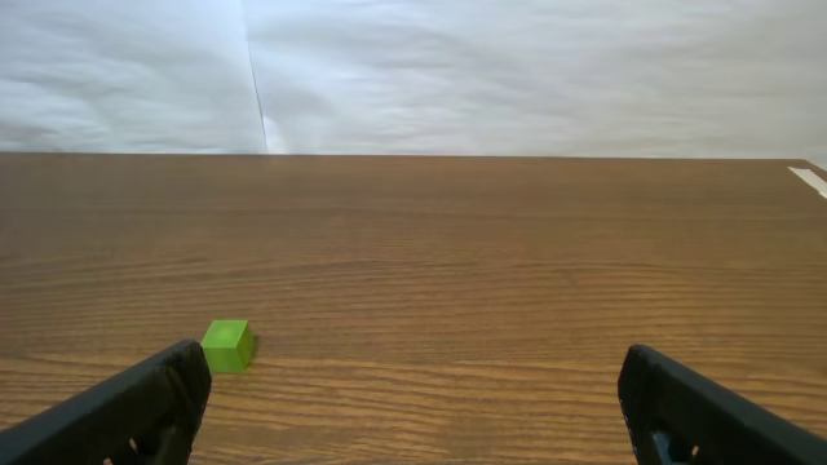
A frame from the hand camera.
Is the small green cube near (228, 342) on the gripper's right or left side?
From the hand's current position, the small green cube near (228, 342) is to the left.

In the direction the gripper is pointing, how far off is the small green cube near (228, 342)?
The fingertips would come level with the small green cube near (228, 342) after a forward move of 14.4 cm.

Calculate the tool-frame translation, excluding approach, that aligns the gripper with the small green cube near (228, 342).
The in-plane displacement from the gripper axis to the small green cube near (228, 342) amounts to 12.9 cm to the left and 12.7 cm down.

